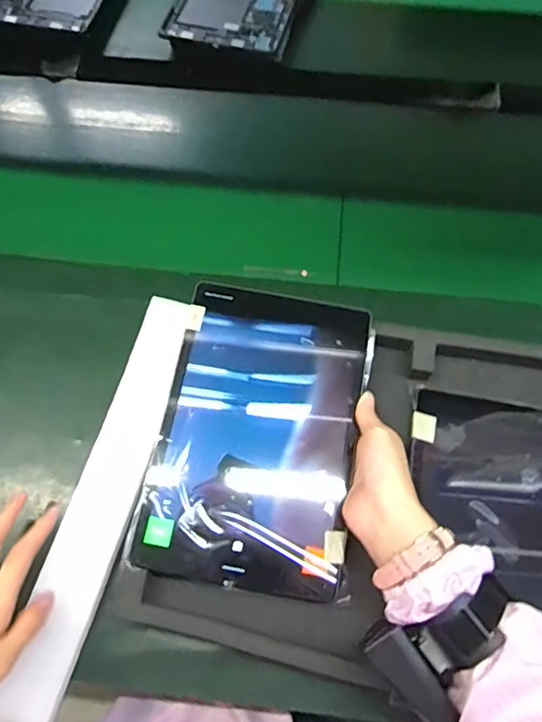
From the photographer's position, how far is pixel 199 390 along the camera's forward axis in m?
0.466

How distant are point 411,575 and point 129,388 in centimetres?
28.9

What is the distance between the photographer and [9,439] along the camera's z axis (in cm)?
49.9

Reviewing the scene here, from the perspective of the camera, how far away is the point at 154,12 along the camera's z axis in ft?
2.762

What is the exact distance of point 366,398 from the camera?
46.8 cm

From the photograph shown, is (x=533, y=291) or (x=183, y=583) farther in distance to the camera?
(x=533, y=291)

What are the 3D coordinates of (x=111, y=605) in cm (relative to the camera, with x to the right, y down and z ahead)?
(-13.1, 20.1, 43.6)

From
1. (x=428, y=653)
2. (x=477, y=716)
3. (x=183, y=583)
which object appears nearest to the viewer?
(x=477, y=716)

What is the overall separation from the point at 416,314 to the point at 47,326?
1.250 feet

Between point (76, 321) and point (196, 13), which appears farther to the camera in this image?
point (196, 13)

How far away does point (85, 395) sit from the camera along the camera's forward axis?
1.649 ft

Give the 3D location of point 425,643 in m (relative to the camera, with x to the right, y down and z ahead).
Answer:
(0.102, 0.186, 0.350)

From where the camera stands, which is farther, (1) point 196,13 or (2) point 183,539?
(1) point 196,13

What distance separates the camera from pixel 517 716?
303 millimetres

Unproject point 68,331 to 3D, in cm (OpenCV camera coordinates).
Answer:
(-20.3, -2.9, 53.3)

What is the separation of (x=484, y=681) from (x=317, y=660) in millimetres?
137

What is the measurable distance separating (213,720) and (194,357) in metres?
0.346

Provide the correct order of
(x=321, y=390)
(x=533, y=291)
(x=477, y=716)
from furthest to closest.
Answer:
1. (x=533, y=291)
2. (x=321, y=390)
3. (x=477, y=716)

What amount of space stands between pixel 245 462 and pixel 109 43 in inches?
26.16

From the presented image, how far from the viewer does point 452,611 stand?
33.6 centimetres

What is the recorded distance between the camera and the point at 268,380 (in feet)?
1.555

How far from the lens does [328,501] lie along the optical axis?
43.2 centimetres

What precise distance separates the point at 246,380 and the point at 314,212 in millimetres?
261
